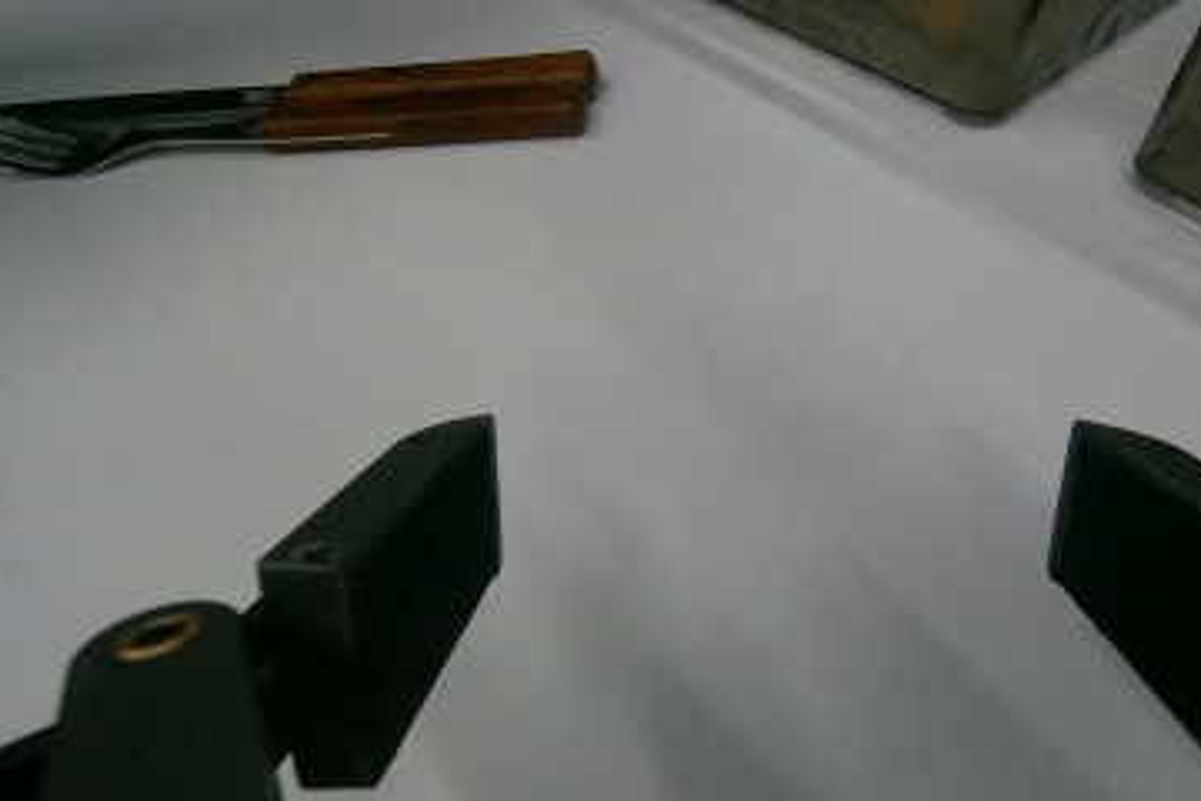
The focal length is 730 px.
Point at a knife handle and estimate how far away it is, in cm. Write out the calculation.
Position in the image: (518, 95)
Edge pixels: (263, 113), (593, 91)
Span in pixels = √((593 - 263)² + (113 - 91)²) = 331 px
Actual span ≈ 9.9 cm
Depth = focal length × actual span / span in pixels = 730 × 9.9 / 331 = 21.8 cm
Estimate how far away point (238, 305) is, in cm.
18.0
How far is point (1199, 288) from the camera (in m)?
0.163
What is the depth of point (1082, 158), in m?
0.193
